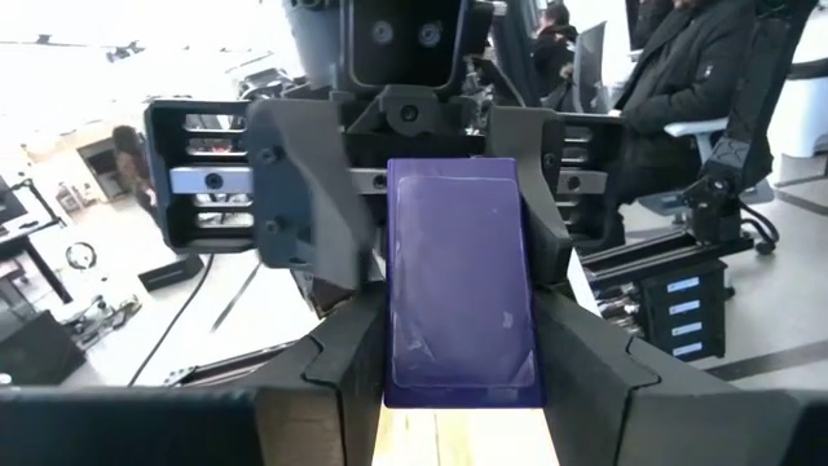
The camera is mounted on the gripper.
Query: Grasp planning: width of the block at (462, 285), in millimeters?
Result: Something like 33 millimeters.
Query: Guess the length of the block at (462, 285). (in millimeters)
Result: It comes to about 60 millimeters.
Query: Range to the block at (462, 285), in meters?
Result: Maybe 0.098 meters.
